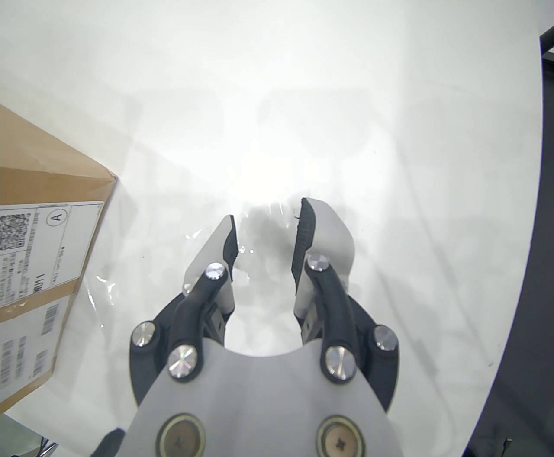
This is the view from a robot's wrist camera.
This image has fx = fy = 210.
What is the depth value of point column 76, row 429?
Options: 19.7 cm | 13.2 cm
19.7 cm
Identify the one closer to the camera: point column 169, row 168 or point column 437, row 184.
Options: point column 437, row 184 | point column 169, row 168
point column 437, row 184
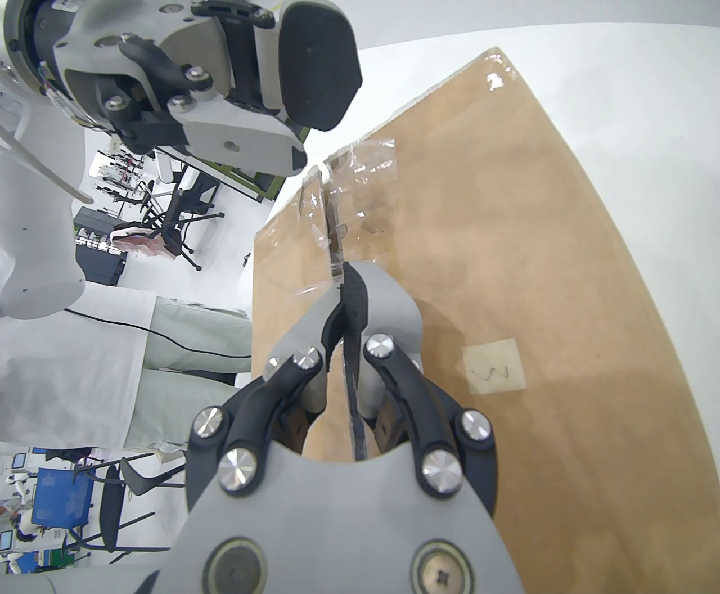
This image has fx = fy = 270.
What is the depth value of the small paper label at column 494, row 366?
Options: 4.7 cm | 10.0 cm
10.0 cm
Identify the one closer to the camera: point column 177, row 327 or point column 385, row 39.
Options: point column 177, row 327 | point column 385, row 39
point column 177, row 327
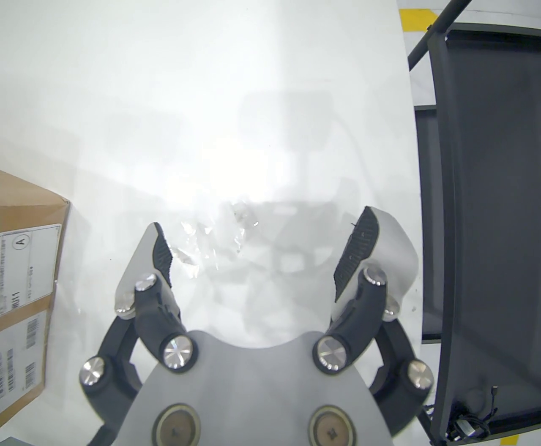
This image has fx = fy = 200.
What is the depth value of the table at column 210, row 105?
Options: 5.7 cm | 9.5 cm | 26.4 cm | 15.8 cm
15.8 cm
Identify the one closer to the camera: point column 179, row 44 or point column 215, row 409.
Options: point column 215, row 409 | point column 179, row 44
point column 215, row 409
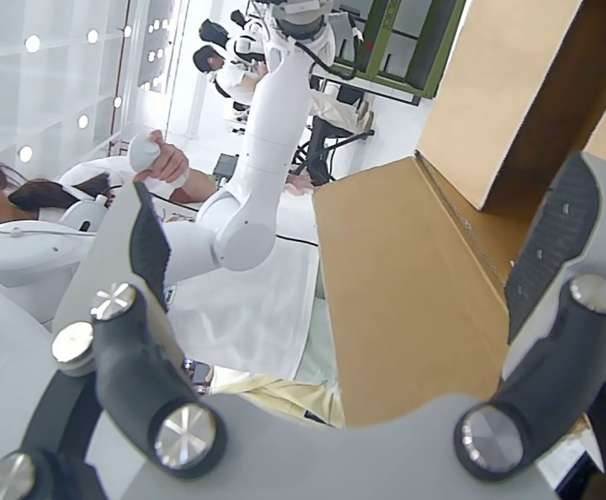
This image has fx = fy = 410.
What is the depth value of point column 328, row 217?
Options: 40.0 cm | 18.7 cm
40.0 cm
Identify the one closer to the camera: point column 113, row 8 or point column 342, row 129.
Options: point column 113, row 8 | point column 342, row 129
point column 342, row 129
